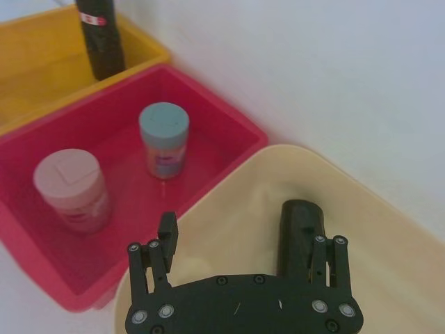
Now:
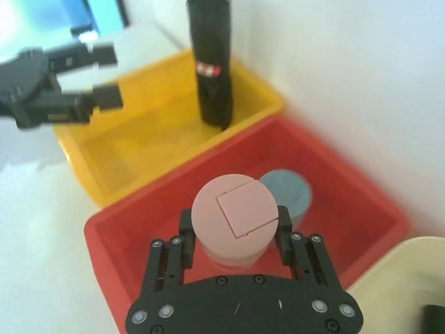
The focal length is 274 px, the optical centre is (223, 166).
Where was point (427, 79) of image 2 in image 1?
[263, 17]
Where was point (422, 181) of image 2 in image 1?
[275, 106]
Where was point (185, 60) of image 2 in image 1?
[70, 14]
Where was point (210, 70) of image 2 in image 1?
[95, 18]
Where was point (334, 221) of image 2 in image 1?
[218, 154]
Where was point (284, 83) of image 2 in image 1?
[169, 37]
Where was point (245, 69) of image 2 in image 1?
[133, 26]
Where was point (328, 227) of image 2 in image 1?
[214, 158]
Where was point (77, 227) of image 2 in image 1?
out of view
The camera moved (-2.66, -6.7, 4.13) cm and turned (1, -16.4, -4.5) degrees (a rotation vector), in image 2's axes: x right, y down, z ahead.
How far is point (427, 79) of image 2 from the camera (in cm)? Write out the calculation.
In image 1: (263, 17)
Lens distortion: small
Corrected for the turn = (263, 17) rotated by (-1, 16.4, 4.5) degrees = (361, 16)
Parallax in x = 361 − 427 = -66 px
Pixels from centre = 361 − 223 = 138 px
Depth = (focal length × move right − pixels from centre × move ahead) ÷ parallax = (274 × (-2.66) − 138 × 4.13) ÷ (-66) = (-728.84 − 569.94) ÷ (-66) = -1298.78 ÷ (-66) = 19.7 cm
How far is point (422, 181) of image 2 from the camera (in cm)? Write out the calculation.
In image 1: (275, 106)
Lens distortion: small
Corrected for the turn = (275, 106) rotated by (-1, 16.4, 4.5) degrees = (368, 113)
Parallax in y = 113 − 181 = -68 px
Pixels from centre = 113 − 166 = -53 px
Depth = (focal length × move down − pixels from centre × move ahead) ÷ parallax = (274 × (-6.7) − (-53) × 4.13) ÷ (-68) = (-1835.8 − (-218.89)) ÷ (-68) = -1616.91 ÷ (-68) = 23.8 cm
